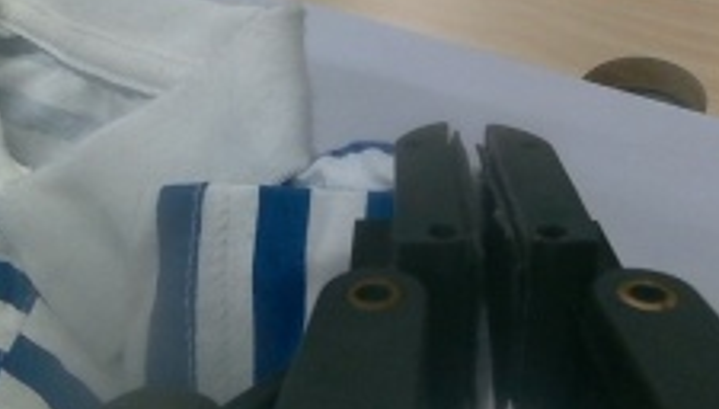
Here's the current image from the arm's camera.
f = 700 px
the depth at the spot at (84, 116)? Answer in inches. about 6.6 in
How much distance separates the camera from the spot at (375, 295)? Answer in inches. about 2.8 in
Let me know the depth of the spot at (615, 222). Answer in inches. about 8.1 in
